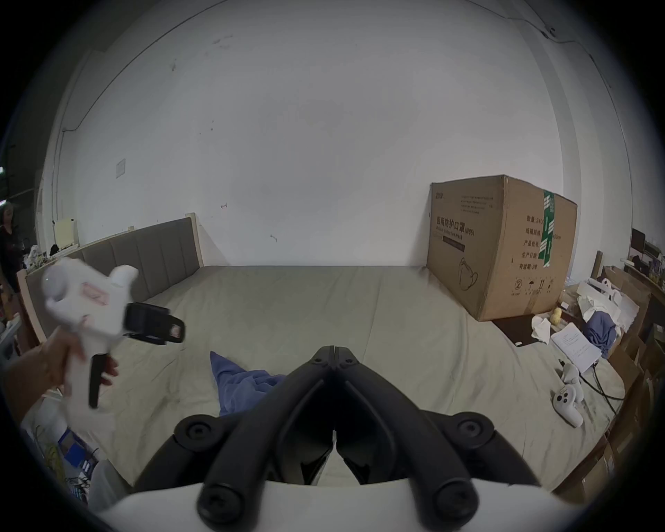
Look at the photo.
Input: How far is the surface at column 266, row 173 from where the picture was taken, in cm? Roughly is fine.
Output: Around 102 cm.
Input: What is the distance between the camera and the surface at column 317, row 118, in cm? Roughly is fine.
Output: Estimated at 90 cm.
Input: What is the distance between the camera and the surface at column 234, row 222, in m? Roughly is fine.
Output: It's about 1.13 m away.
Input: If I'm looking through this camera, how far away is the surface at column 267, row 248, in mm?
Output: About 1167 mm from the camera.
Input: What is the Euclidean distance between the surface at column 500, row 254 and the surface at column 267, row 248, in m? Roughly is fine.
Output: That's roughly 1.16 m.
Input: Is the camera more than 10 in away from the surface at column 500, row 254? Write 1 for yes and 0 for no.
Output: 1
